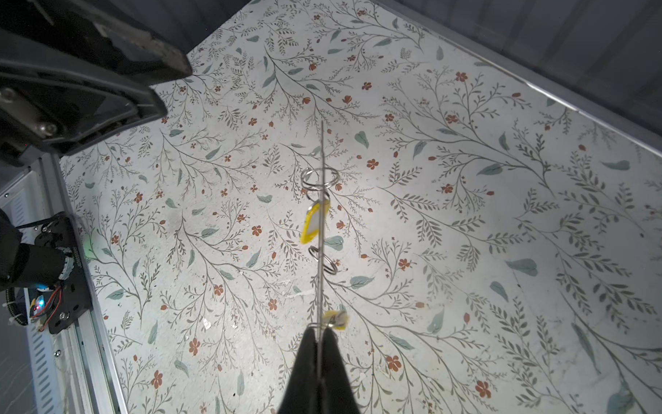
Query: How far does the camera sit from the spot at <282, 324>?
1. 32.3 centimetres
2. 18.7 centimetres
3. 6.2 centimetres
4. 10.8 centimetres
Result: 1. 32.3 centimetres
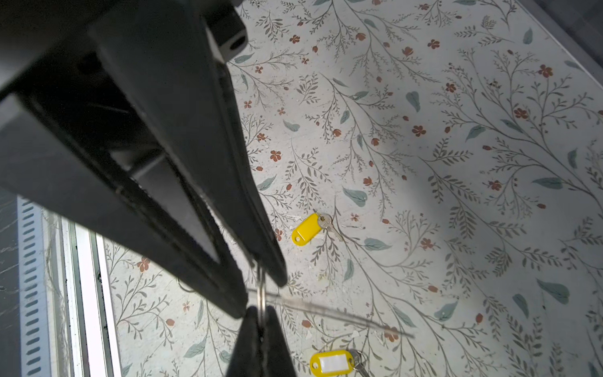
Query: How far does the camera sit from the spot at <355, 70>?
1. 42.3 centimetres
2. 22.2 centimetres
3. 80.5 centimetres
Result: 1. 42.3 centimetres
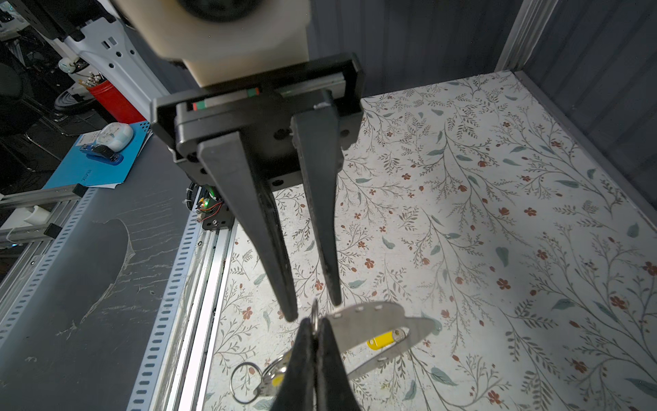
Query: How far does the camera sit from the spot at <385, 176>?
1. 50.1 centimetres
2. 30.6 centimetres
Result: 1. 50.1 centimetres
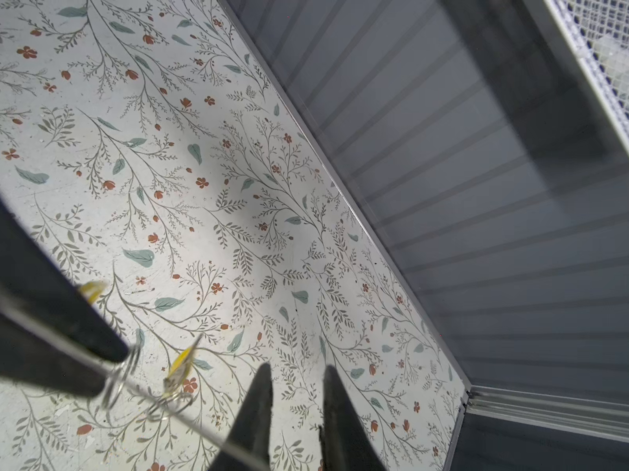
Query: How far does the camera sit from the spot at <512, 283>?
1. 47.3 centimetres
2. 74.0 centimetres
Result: 1. 47.3 centimetres
